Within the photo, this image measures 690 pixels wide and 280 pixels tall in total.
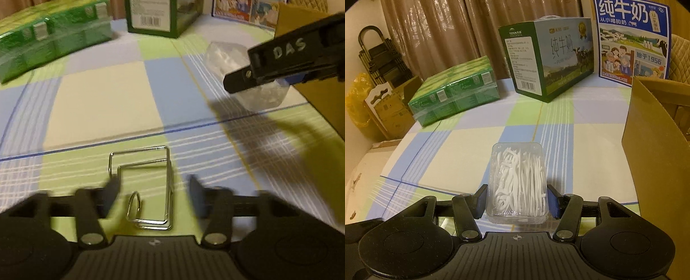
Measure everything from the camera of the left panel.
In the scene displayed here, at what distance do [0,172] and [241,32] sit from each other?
589 millimetres

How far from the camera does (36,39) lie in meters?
0.301

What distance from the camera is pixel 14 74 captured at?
311 millimetres

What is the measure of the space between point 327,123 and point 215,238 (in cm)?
30.8

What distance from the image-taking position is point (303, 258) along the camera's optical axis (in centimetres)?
4.7

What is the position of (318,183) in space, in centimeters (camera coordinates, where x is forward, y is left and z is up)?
(19.7, -16.8, -5.2)

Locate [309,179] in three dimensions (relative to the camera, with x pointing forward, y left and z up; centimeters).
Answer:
(20.0, -15.7, -4.7)

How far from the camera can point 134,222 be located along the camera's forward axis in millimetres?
170

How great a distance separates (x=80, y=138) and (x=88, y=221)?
18.1 centimetres

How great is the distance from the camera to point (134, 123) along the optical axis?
0.822ft

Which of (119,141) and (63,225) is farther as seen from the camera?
(119,141)

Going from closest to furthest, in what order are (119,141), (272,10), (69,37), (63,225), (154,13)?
1. (63,225)
2. (119,141)
3. (69,37)
4. (154,13)
5. (272,10)

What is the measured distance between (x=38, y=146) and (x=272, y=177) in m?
0.269

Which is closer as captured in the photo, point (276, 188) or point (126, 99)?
point (276, 188)

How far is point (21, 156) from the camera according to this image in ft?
0.676

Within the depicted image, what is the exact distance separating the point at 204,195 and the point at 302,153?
0.187 meters

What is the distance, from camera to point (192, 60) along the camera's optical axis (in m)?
0.360

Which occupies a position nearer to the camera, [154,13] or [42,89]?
[42,89]

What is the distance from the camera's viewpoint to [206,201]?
10.5cm

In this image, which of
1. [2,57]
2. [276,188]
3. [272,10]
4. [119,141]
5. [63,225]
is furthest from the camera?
[272,10]

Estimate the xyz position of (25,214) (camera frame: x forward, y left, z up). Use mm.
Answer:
(72, 63, -34)

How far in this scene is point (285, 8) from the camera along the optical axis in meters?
0.268

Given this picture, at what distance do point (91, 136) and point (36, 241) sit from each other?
0.633ft
